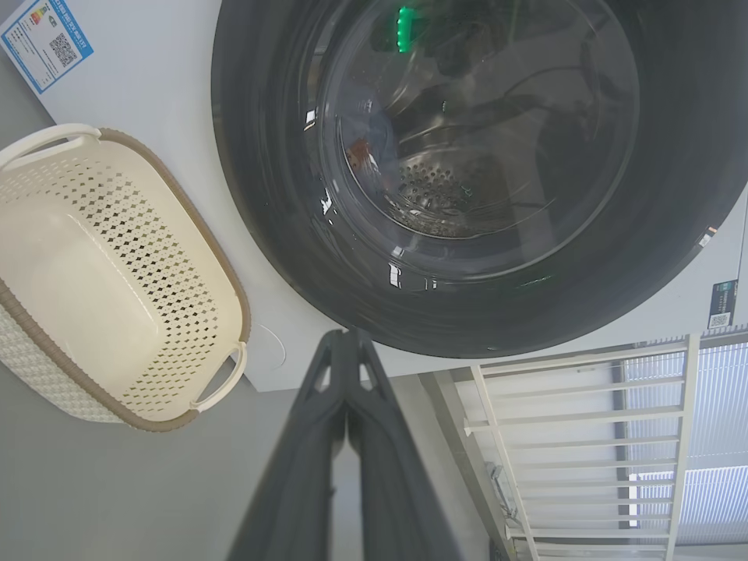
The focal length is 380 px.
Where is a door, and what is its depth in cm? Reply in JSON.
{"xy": [262, 195], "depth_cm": 39.3}
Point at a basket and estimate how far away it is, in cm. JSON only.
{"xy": [83, 273], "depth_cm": 45.1}
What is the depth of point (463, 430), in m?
1.736
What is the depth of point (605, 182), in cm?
35.2
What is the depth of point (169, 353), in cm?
49.5
